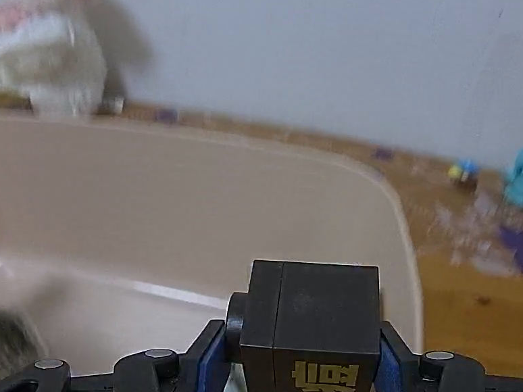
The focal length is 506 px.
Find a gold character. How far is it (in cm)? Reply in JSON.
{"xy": [325, 378], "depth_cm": 12.2}
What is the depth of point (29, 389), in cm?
8.0
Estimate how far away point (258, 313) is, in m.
0.125
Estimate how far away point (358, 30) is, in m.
0.489
